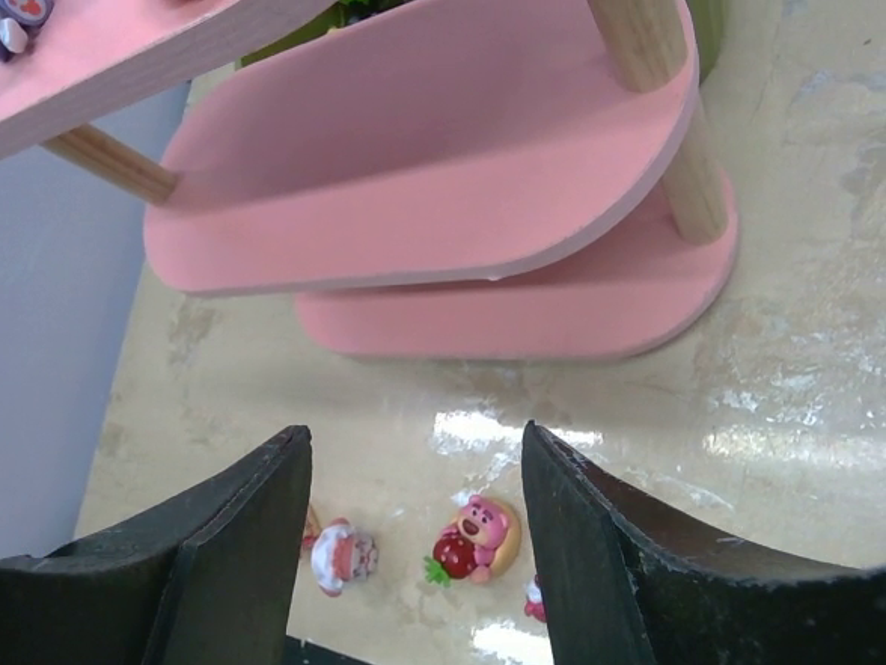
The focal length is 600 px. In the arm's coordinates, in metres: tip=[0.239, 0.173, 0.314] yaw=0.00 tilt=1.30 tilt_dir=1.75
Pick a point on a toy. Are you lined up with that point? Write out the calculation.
Toy: at (478, 546)
Going straight down, the gripper lands at: (670, 533)
Error right in the image ~ -0.122 m
Error up in the image ~ -0.005 m
Image right, in the arm's axes = (cos(yaw), sin(yaw)) = (cos(0.00), sin(0.00)) = (1.000, 0.000)
Image up, in the arm's axes = (-sin(yaw), cos(yaw)) = (0.000, 1.000)
Move = error right * image right + error up * image up = -0.122 * (1.000, 0.000) + (-0.005) * (0.000, 1.000) = (-0.122, -0.005) m
New position = tip + move = (0.239, 0.173) + (-0.122, -0.005) = (0.117, 0.168) m
Length of the move = sqrt((-0.122)**2 + (-0.005)**2) = 0.122 m
Lined up (within 0.02 m)? 0.122 >= 0.02, so no
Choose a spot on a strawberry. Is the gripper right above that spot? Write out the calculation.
Strawberry: at (452, 561)
Going straight down, the gripper lands at: (670, 533)
Error right in the image ~ -0.132 m
Error up in the image ~ -0.015 m
Image right, in the arm's axes = (cos(yaw), sin(yaw)) = (cos(0.00), sin(0.00)) = (1.000, 0.000)
Image up, in the arm's axes = (-sin(yaw), cos(yaw)) = (0.000, 1.000)
Move = error right * image right + error up * image up = -0.132 * (1.000, 0.000) + (-0.015) * (0.000, 1.000) = (-0.132, -0.015) m
New position = tip + move = (0.239, 0.173) + (-0.132, -0.015) = (0.107, 0.158) m
Length of the move = sqrt((-0.132)**2 + (-0.015)**2) = 0.133 m
Lined up (within 0.02 m)? 0.133 >= 0.02, so no
